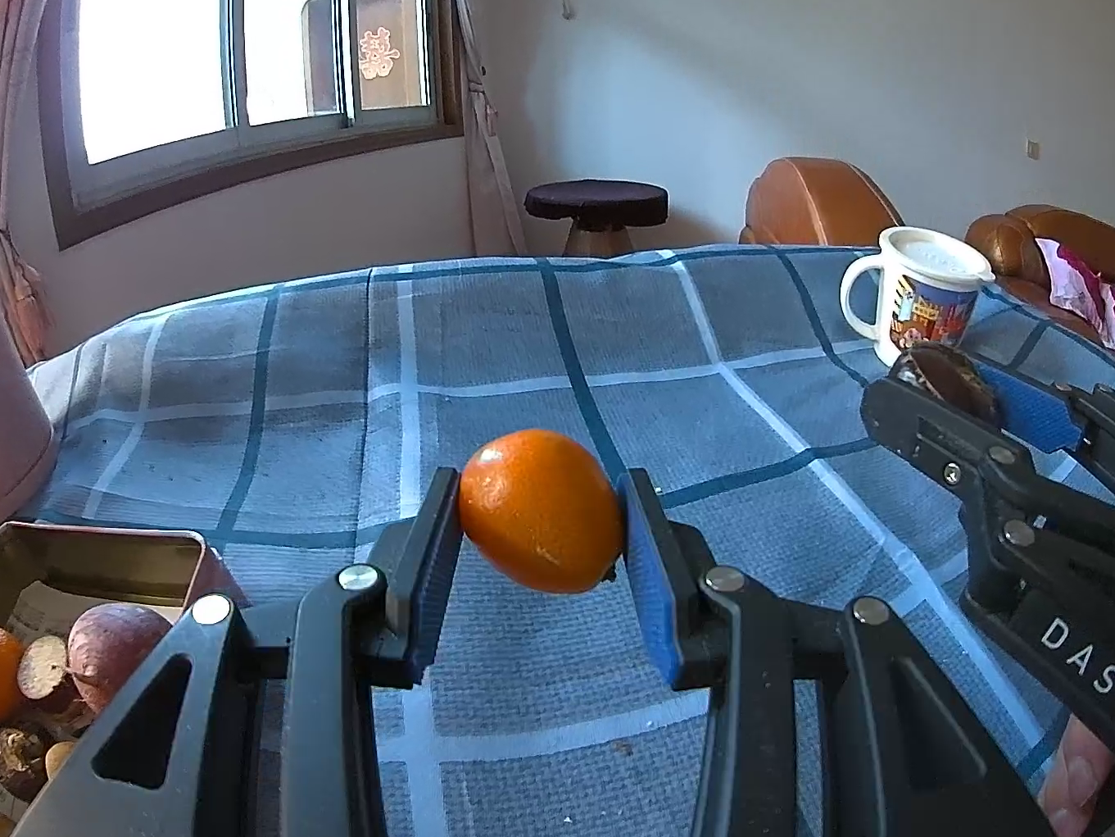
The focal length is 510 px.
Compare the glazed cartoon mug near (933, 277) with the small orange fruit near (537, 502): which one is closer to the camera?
small orange fruit
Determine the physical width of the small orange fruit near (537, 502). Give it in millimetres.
39
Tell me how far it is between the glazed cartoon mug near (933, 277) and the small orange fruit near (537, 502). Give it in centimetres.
33.3
